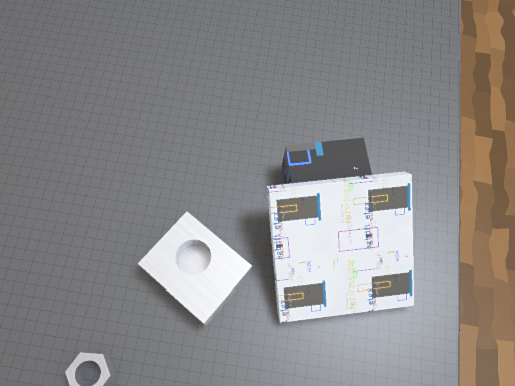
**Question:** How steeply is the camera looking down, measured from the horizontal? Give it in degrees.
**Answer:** approx. 70°

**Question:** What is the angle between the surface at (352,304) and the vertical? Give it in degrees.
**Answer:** approx. 59°

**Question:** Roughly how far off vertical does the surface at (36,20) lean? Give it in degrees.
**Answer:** approx. 90°

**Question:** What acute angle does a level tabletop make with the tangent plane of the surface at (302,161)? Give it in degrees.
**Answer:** approx. 0°

